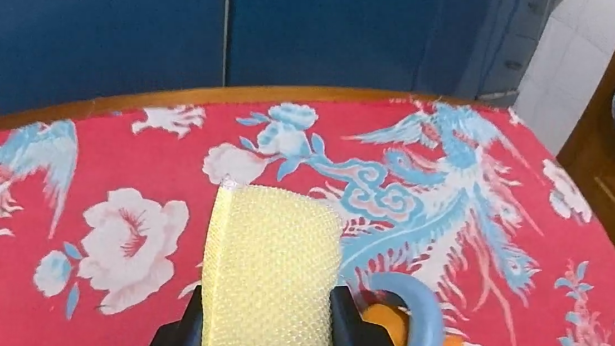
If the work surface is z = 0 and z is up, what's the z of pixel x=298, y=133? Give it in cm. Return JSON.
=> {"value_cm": 0.0}
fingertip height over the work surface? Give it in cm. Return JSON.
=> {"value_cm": 1.8}
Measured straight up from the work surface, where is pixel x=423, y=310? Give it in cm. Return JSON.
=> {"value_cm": 3.2}
